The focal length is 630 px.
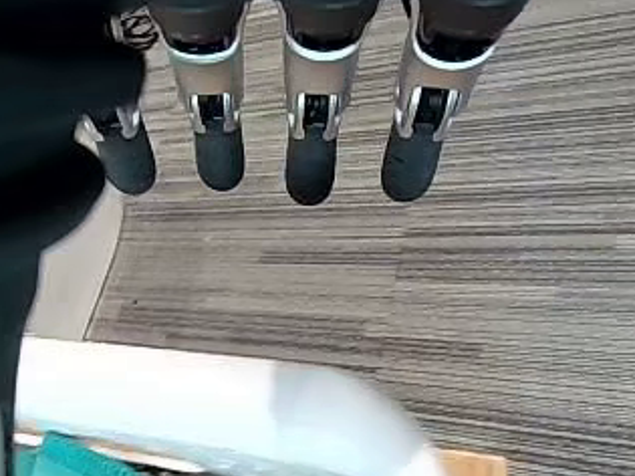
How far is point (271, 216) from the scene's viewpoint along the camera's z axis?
32.90 inches

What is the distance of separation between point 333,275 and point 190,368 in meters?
0.623

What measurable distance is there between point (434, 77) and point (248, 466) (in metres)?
0.097

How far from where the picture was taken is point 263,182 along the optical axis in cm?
86.8

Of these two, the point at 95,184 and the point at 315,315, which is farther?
the point at 315,315

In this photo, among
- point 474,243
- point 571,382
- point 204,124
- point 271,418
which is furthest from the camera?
point 474,243

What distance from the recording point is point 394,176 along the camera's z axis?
0.181m

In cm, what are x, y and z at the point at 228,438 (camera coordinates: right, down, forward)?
(-1.9, 4.3, 13.1)

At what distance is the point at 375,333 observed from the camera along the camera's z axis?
706 millimetres

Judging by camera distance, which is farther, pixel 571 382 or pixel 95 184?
pixel 571 382

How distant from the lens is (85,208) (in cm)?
6.6

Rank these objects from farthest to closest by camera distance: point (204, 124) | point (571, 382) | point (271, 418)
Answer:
point (571, 382), point (204, 124), point (271, 418)

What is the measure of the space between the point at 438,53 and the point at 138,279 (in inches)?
30.58

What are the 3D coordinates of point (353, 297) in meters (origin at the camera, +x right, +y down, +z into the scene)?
(0.043, 0.070, 0.736)

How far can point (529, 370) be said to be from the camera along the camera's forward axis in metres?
0.634

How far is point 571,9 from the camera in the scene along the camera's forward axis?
84.2cm

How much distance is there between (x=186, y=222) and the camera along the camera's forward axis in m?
0.879

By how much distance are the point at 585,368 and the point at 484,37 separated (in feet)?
1.850

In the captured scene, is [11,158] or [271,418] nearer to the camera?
[11,158]

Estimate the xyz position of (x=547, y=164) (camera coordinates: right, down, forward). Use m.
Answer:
(0.251, -0.076, 0.745)

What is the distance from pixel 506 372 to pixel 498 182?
225 millimetres

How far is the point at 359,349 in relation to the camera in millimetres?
701

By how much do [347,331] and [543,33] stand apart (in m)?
0.434
